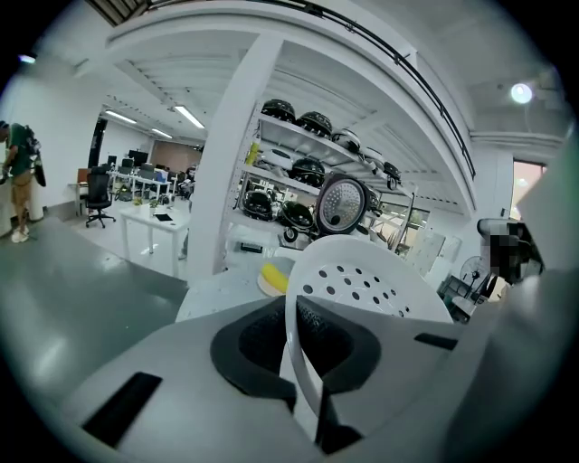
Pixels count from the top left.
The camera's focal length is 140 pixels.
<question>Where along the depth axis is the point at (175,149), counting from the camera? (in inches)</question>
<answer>175.2 in</answer>
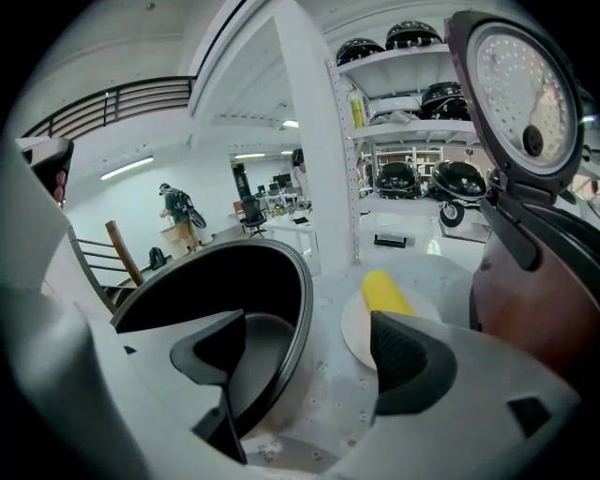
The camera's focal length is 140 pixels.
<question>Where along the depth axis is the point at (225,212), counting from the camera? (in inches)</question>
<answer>150.0 in</answer>
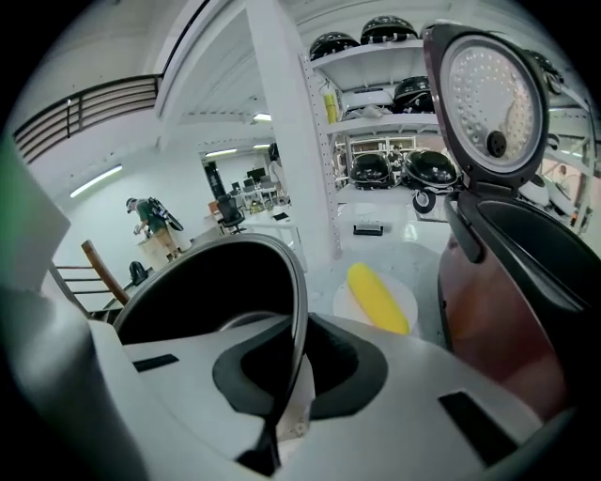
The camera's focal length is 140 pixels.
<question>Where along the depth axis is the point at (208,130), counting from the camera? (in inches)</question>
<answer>102.6 in</answer>
